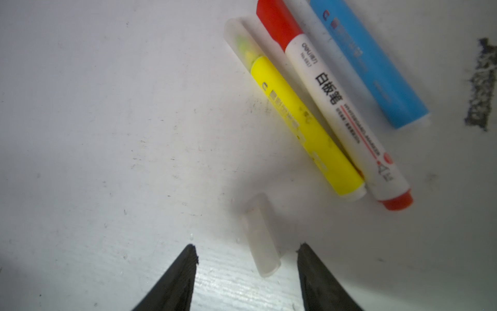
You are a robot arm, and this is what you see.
[request] If the loose translucent pen cap at (260, 237) got shoved away from the blue pen at (371, 67), would it move to the right from the camera's view?
[reply] no
[request] To grab the loose translucent pen cap at (260, 237) from the side while staying clear of the blue pen at (371, 67), approach from its left or right side, camera's view?
[reply] left
[request] If you crop this photo a little at a time from the top edge, which of the blue pen at (371, 67) or the loose translucent pen cap at (260, 237) gets cut off first?
[reply] the blue pen
[request] If the camera pans left, does the white-barrelled pen at (338, 107) leave the frame earlier or later than whatever is at the centre right now?
[reply] earlier
